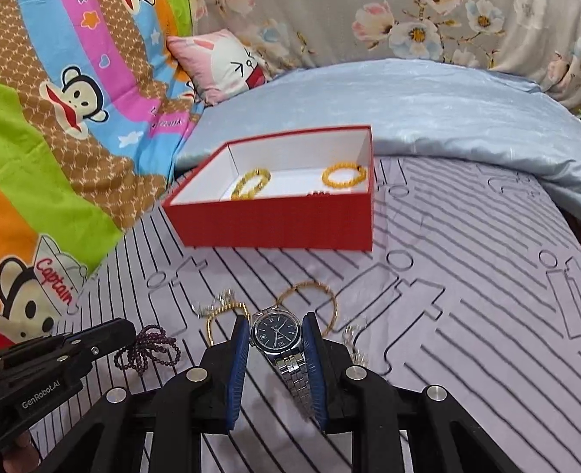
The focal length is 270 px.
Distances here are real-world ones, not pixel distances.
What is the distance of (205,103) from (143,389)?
92.8 centimetres

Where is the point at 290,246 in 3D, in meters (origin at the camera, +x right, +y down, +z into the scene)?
(0.000, 0.010, 0.275)

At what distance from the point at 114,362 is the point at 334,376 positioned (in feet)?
0.818

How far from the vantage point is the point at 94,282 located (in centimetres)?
31.2

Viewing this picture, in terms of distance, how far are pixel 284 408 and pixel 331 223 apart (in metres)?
0.159

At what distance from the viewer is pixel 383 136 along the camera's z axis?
37.8cm

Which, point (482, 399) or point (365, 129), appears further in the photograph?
point (365, 129)

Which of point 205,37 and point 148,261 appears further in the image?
point 205,37

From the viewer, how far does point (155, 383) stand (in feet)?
0.615

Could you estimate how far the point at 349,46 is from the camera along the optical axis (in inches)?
35.26

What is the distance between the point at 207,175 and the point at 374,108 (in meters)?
0.359

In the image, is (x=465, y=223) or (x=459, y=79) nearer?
(x=465, y=223)

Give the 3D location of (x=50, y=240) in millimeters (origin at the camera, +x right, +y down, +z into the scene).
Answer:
(-354, -3, 280)

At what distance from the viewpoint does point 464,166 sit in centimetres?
33.3

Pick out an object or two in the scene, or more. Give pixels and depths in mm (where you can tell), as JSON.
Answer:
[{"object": "silver watch", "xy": [275, 337], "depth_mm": 117}, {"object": "dark purple bead bracelet", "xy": [147, 349]}, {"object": "pink pillow", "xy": [222, 63], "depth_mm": 839}]

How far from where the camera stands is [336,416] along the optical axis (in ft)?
0.191

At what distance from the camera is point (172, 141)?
0.548 meters

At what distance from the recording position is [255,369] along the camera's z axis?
0.187 metres
